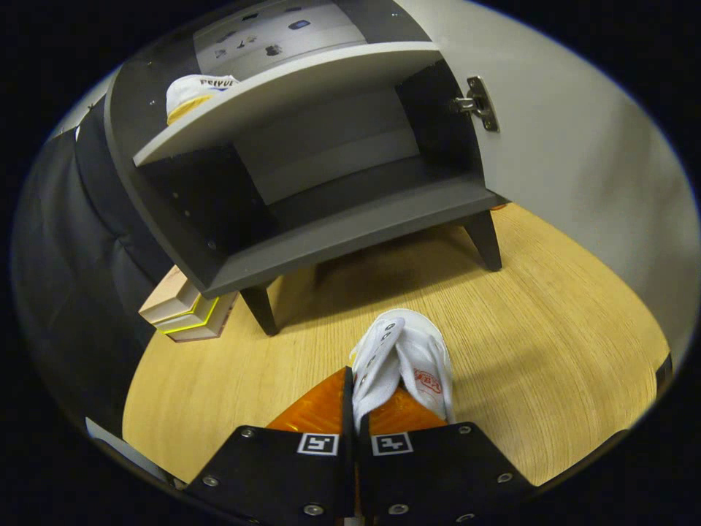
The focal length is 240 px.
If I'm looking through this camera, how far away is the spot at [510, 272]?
I'd estimate 24.8 cm.
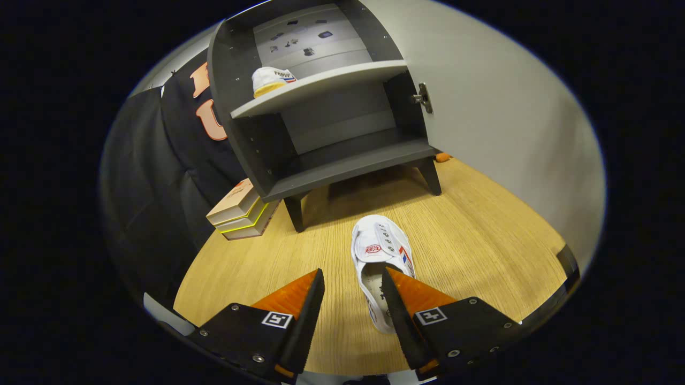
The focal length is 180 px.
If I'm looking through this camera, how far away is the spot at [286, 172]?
I'd estimate 38.8 cm.
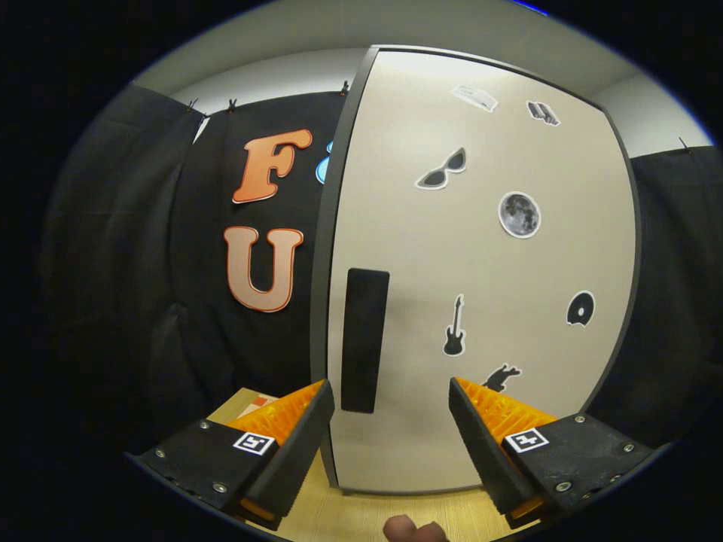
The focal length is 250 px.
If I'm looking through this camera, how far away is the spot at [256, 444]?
I'd estimate 6.4 cm.
